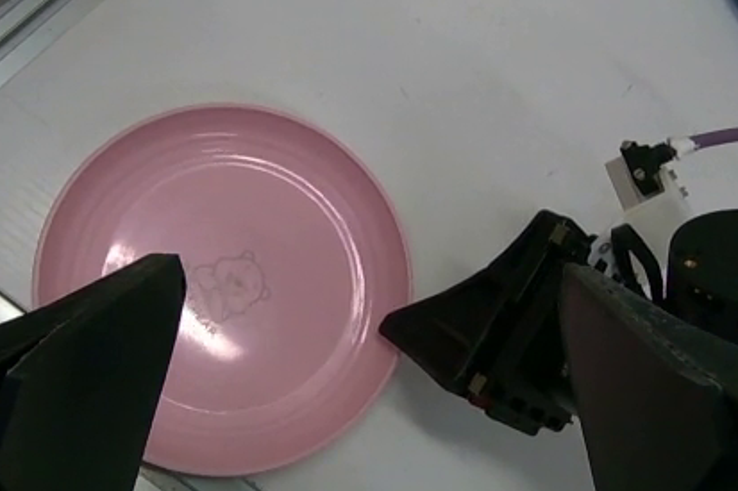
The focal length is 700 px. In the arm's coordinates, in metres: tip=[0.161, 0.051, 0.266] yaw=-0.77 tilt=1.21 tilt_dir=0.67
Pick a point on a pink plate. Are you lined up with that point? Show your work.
Pink plate: at (281, 227)
Spot straight below the gripper: (227, 363)
Error right in the image ≈ 0.025 m
Error up in the image ≈ 0.078 m
Image right, in the arm's axes = (cos(yaw), sin(yaw)) = (cos(-0.77), sin(-0.77)) = (0.718, -0.696)
Image up, in the arm's axes = (-sin(yaw), cos(yaw)) = (0.696, 0.718)
Move = error right × image right + error up × image up = 0.025 × (0.718, -0.696) + 0.078 × (0.696, 0.718) = (0.072, 0.039) m
New position = tip + move = (0.161, 0.051) + (0.072, 0.039) = (0.233, 0.090) m
Distance to move = √(0.072² + 0.039²) = 0.082 m
Lined up (within 0.02 m)? 0.082 ≥ 0.02, so no
